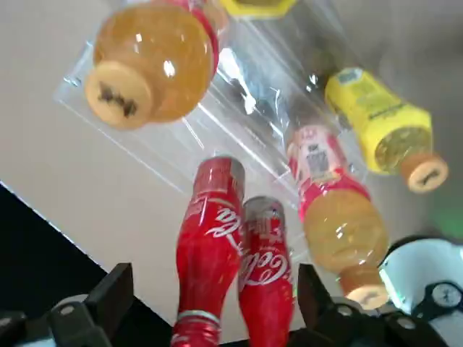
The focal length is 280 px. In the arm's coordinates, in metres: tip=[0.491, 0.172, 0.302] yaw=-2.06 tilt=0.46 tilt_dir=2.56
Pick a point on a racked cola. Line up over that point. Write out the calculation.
Racked cola: pixel (210, 253)
Going straight down, the gripper lands at: (239, 95)
Gap right in the picture ≈ -0.010 m
Gap up in the picture ≈ -0.027 m
Picture right, in the arm's axes = (cos(yaw), sin(yaw)) = (cos(-2.06), sin(-2.06)) = (-0.470, -0.883)
Picture up, in the arm's axes = (-sin(yaw), cos(yaw)) = (0.883, -0.470)
Move = gap right × picture right + gap up × picture up = -0.010 × (-0.470, -0.883) + (-0.027) × (0.883, -0.470) = (-0.019, 0.022) m
New position = tip + move = (0.491, 0.172) + (-0.019, 0.022) = (0.472, 0.194) m
Distance to move = √((-0.019)² + 0.022²) = 0.029 m
Lined up before moving (within 0.02 m)? 0.029 ≥ 0.02, so no
